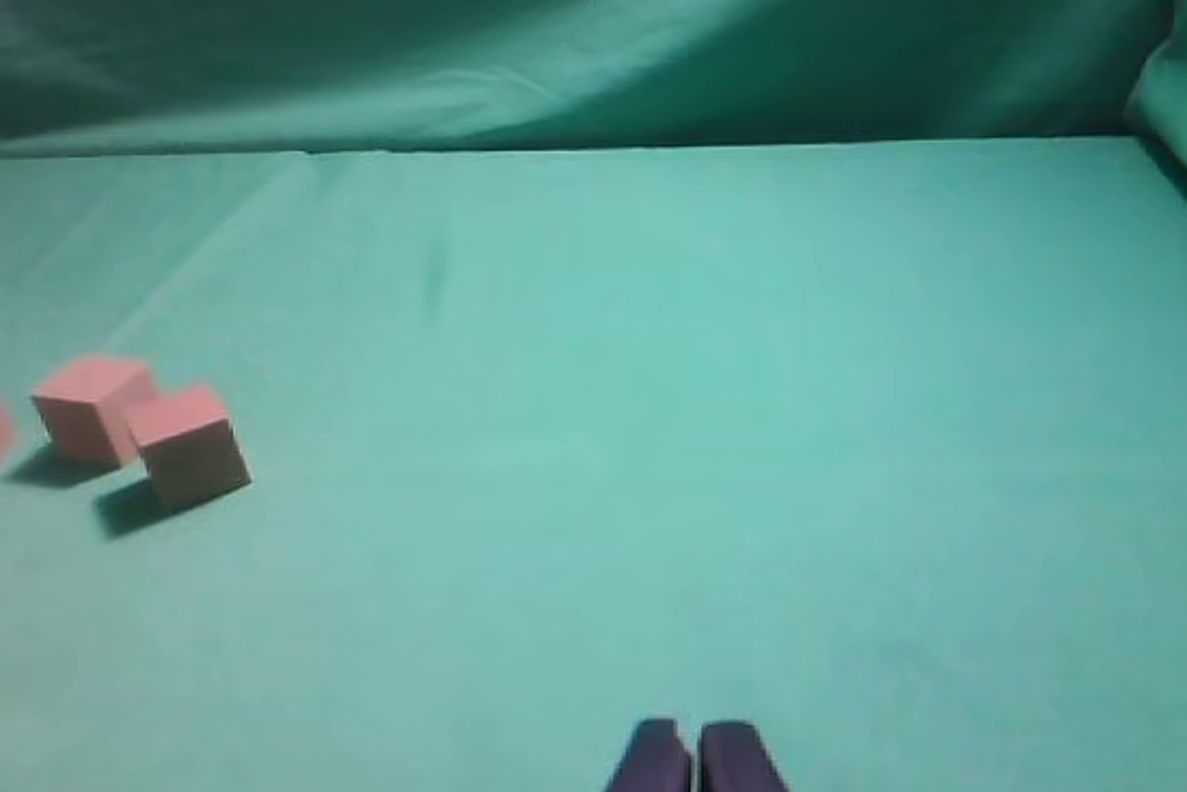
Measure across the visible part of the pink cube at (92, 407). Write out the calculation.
Actual size: about 4.0 cm
Edge pixels: (85, 460), (100, 357)
Apparent size = sqrt((100 - 85)^2 + (460 - 357)^2) = 104 px
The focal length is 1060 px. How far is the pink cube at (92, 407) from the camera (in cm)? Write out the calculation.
Distance from the camera = focal length * actual size / apparent size = 1060 * 4.0 / 104 = 40.8 cm
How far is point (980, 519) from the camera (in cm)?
34.0
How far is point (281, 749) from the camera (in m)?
0.281
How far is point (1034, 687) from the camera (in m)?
0.283
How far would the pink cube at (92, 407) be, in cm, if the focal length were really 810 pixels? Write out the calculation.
Distance from the camera = focal length * actual size / apparent size = 810 * 4.0 / 104 = 31.2 cm
